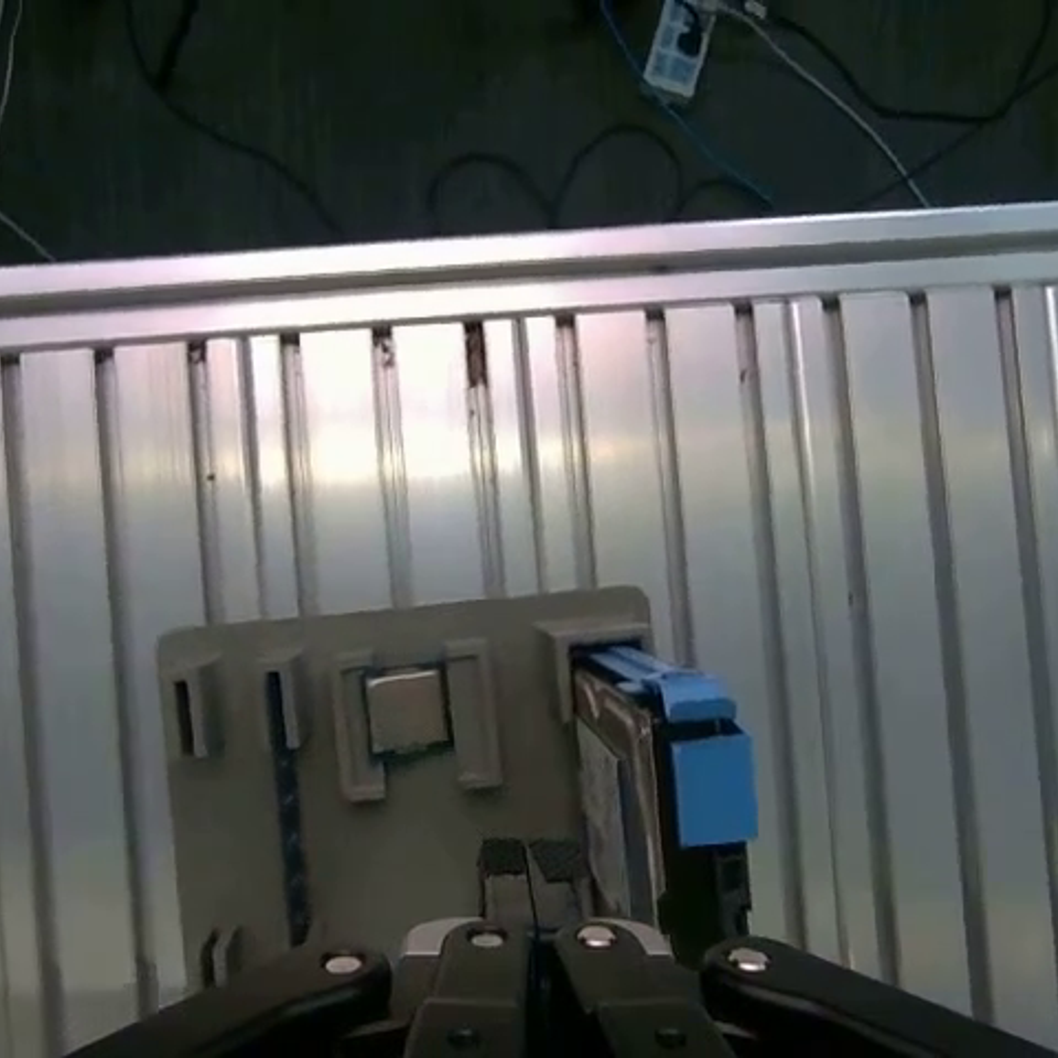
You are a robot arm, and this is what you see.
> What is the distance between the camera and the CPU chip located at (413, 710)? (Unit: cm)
35.6 centimetres
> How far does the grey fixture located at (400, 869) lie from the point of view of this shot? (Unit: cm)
36.2 centimetres
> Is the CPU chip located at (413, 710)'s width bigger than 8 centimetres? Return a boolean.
False
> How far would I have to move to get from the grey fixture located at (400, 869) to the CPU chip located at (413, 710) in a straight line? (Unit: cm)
6.8 centimetres
